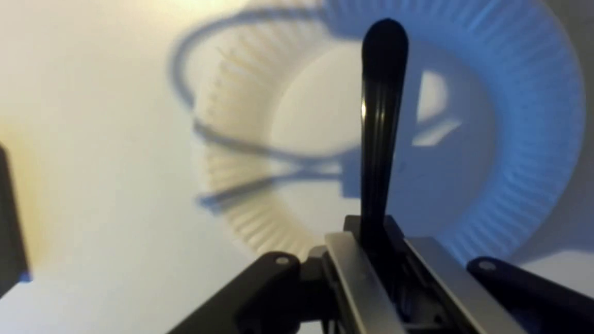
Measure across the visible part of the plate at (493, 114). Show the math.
Actual size ≈ 22.2 cm
Edge pixels: (196, 131), (583, 131)
Size in the image = 583 - 196 = 387 px
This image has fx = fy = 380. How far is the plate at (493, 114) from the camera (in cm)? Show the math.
Distance from the camera = focal length × actual size / size in the image = 380 × 22.2 / 387 = 21.8 cm
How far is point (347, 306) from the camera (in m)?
0.096
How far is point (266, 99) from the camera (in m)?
0.226
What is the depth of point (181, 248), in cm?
28.4
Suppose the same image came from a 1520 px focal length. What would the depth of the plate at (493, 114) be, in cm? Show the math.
Distance from the camera = focal length × actual size / size in the image = 1520 × 22.2 / 387 = 87.2 cm
